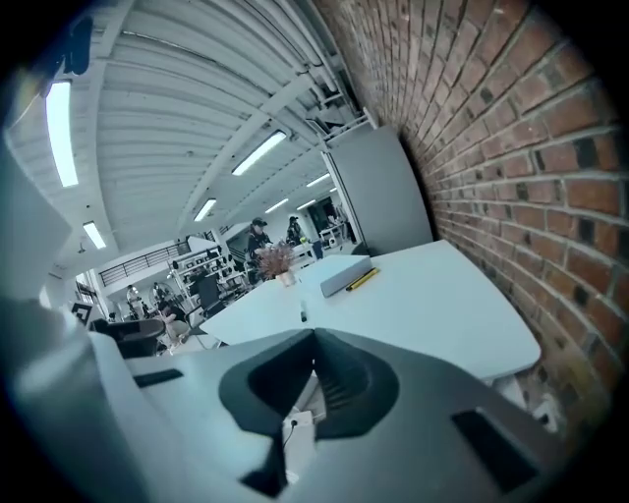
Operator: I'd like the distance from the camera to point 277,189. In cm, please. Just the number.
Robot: 449.5
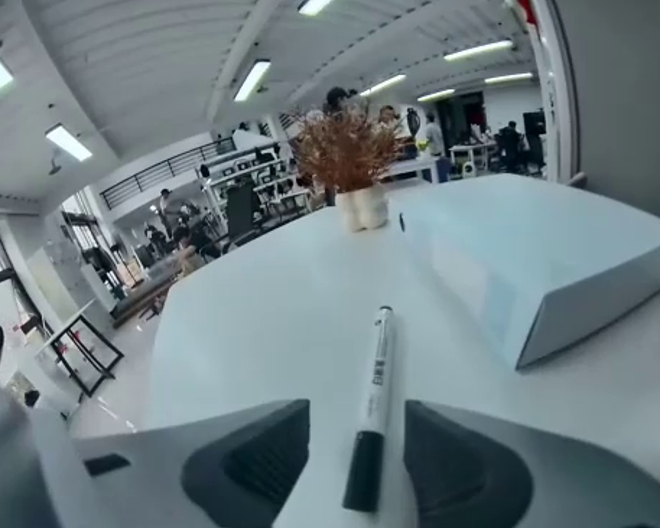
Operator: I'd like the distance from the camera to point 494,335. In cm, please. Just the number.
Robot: 11.5
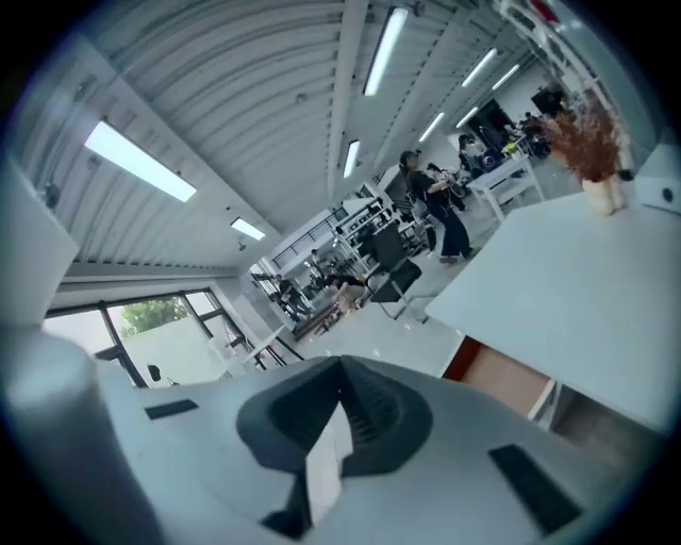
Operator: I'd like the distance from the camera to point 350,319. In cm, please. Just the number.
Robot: 302.7
